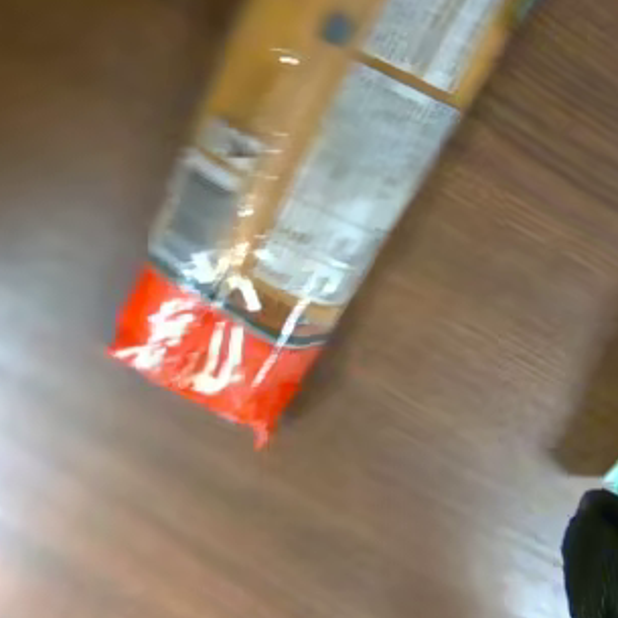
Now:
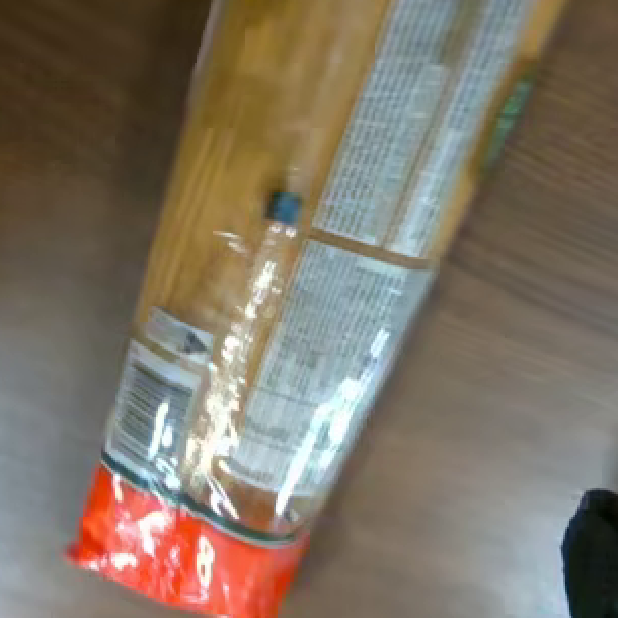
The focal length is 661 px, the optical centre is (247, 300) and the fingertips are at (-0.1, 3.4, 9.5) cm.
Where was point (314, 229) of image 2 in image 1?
[359, 51]
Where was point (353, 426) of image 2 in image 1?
[370, 249]
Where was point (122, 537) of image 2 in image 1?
[151, 329]
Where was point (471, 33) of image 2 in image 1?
out of view
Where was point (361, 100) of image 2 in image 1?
out of view
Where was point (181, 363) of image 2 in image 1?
[226, 167]
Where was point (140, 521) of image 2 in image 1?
[170, 313]
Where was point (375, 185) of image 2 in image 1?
[417, 16]
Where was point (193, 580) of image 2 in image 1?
[207, 372]
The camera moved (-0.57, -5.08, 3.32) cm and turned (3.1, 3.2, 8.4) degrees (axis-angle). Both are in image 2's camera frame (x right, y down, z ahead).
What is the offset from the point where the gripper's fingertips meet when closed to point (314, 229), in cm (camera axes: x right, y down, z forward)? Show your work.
Match in image 1: (359, 51)
Lens distortion: small
Without the rotation = (359, 51) rotated by (-3.1, -3.2, -8.4) degrees = (286, 82)
Shift in y = 82 - 229 = -147 px
Pixels from centre = 82 - 300 = -218 px
Depth = (focal length * move down - pixels from centre * move ahead) / shift = (661 * (-5.08) - (-218) * 3.32) / (-147) = (-3357.88 - (-723.76)) / (-147) = -2634.12 / (-147) = 17.9 cm
Right of the camera = (x - centre x) * depth / focal length = (314 - 247) * 17.9 / 661 = 1.8 cm
Down from the camera = (y - centre y) * depth / focal length = (229 - 300) * 17.9 / 661 = -1.9 cm
From the fingertips = (right, down, depth) - fingertips = (1.8, -1.9, 17.9) - (-0.1, 3.4, 9.5) = (1.9, -5.3, 8.4) cm
Between the fingers? no
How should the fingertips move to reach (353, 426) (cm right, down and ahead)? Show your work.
Match in image 1: (370, 249)
Lens distortion: small
Without the rotation = (370, 249) rotated by (-3.1, -3.2, -8.4) degrees = (326, 271)
Shift in y = 271 - 426 = -155 px
Pixels from centre = 271 - 300 = -29 px
Depth = (focal length * move down - pixels from centre * move ahead) / shift = (661 * (-5.08) - (-29) * 3.32) / (-155) = (-3357.88 - (-96.28)) / (-155) = -3261.6 / (-155) = 21.0 cm
Right of the camera = (x - centre x) * depth / focal length = (353 - 247) * 21.0 / 661 = 3.4 cm
Down from the camera = (y - centre y) * depth / focal length = (426 - 300) * 21.0 / 661 = 4.0 cm
From the fingertips = (right, down, depth) - fingertips = (3.4, 4.0, 21.0) - (-0.1, 3.4, 9.5) = (3.5, 0.6, 11.5) cm
Between the fingers? no
